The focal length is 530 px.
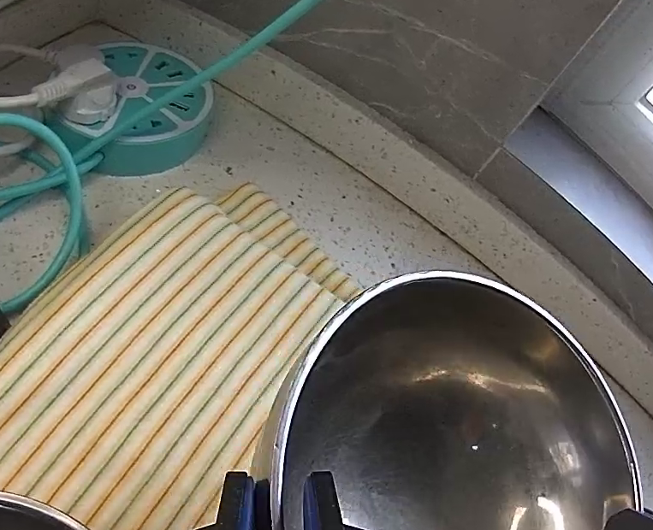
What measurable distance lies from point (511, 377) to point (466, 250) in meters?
0.228

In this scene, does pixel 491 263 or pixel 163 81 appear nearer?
pixel 163 81

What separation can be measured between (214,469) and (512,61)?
0.291m

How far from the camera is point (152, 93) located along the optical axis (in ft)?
1.068

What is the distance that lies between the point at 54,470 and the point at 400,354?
142 mm

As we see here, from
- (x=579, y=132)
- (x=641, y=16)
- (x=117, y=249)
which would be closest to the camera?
(x=117, y=249)

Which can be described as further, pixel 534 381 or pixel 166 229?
pixel 166 229

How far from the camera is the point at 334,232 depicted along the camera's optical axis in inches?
13.94

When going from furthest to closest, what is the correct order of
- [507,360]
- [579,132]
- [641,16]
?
1. [579,132]
2. [641,16]
3. [507,360]

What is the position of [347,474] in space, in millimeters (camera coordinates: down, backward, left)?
(62, -148, -7)

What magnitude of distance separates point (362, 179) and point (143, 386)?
242mm

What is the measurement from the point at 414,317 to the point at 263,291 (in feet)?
0.388

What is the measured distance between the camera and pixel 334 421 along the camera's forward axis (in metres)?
0.151

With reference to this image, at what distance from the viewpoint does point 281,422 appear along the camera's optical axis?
0.375 feet

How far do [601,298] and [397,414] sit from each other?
276 mm

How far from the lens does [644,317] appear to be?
36.3cm

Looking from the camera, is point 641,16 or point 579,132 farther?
point 579,132

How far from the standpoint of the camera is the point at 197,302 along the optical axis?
24.7cm

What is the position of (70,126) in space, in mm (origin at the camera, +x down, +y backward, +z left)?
(-88, -281, 149)

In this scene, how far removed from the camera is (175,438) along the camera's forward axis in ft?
0.672

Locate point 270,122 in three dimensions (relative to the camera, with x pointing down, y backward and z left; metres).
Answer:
(-0.111, -0.395, 0.042)

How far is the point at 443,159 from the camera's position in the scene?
1.217 feet

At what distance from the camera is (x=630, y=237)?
14.36 inches
